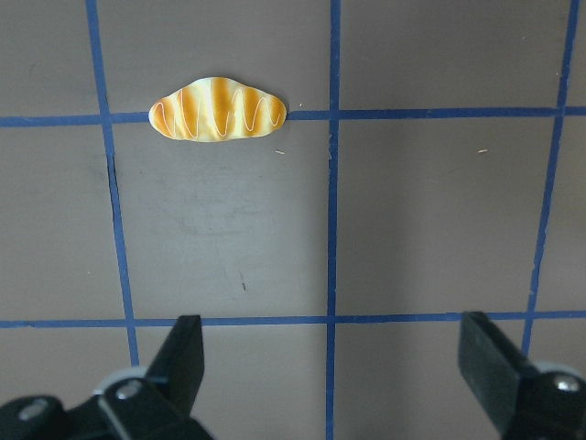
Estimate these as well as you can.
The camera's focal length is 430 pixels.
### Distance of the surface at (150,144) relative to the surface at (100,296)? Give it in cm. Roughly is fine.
~19 centimetres

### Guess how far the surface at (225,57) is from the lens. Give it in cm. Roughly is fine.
Depth: 43 centimetres.

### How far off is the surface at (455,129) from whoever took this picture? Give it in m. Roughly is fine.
Looks like 0.45 metres.

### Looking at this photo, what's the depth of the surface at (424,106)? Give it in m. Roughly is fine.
Estimated at 0.45 metres.

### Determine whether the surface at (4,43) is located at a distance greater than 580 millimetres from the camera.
Nope.

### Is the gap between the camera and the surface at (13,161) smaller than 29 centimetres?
Nope.

